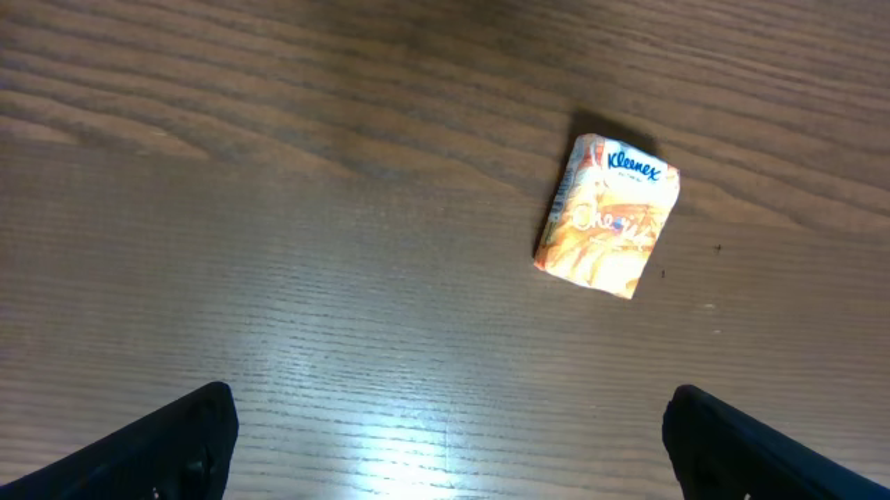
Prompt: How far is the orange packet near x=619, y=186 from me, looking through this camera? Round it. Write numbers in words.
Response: twenty-three centimetres

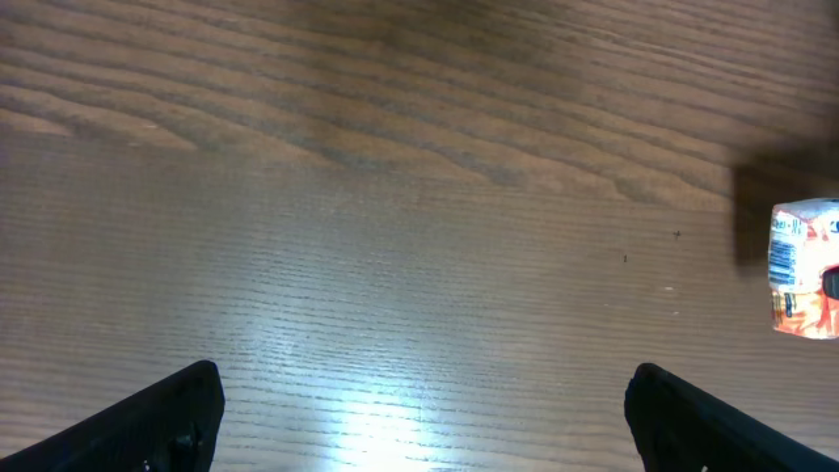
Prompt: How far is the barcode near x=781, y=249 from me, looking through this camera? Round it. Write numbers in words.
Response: twenty-three centimetres

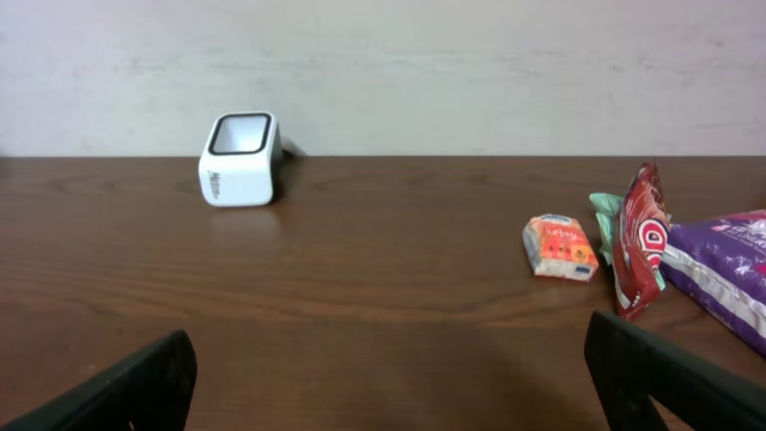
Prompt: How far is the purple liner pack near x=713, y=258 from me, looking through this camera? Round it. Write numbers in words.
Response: thirty centimetres

